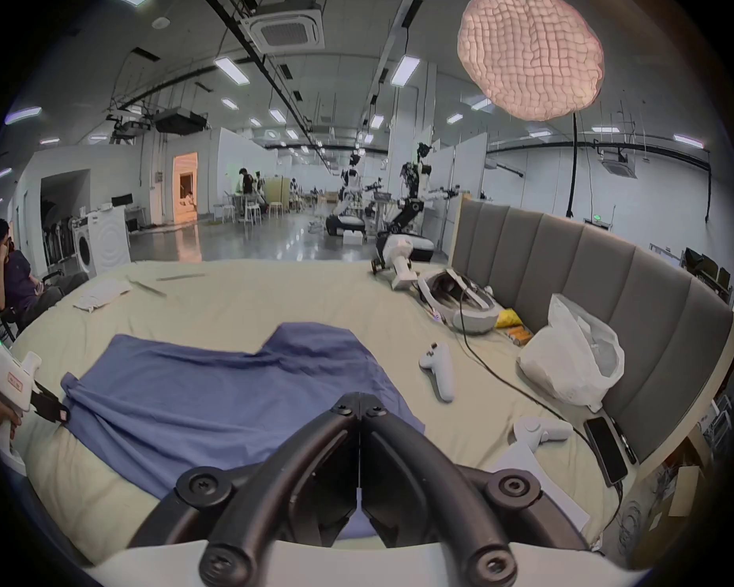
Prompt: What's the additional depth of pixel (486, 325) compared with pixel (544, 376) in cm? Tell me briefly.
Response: Just about 17.5 cm.

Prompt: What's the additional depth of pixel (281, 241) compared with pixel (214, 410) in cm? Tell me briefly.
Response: Just about 313.3 cm.

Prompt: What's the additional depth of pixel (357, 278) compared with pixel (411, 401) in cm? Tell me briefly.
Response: Just about 47.3 cm.

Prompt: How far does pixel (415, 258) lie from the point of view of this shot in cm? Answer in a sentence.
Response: Its depth is about 257.5 cm.

